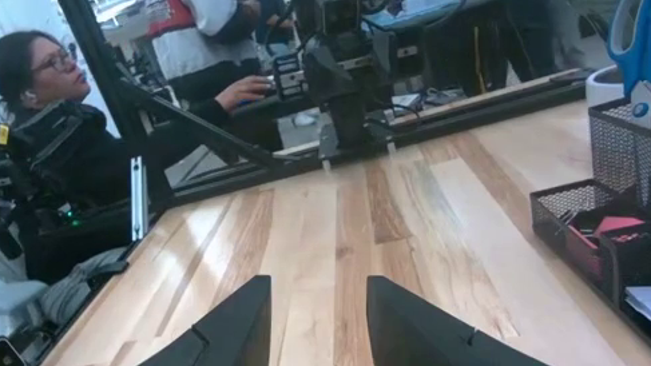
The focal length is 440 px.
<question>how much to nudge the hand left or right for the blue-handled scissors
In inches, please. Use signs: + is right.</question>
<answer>10.4</answer>
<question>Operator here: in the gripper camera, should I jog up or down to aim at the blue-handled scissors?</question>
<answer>up</answer>
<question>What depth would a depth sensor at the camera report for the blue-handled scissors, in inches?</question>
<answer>12.9</answer>
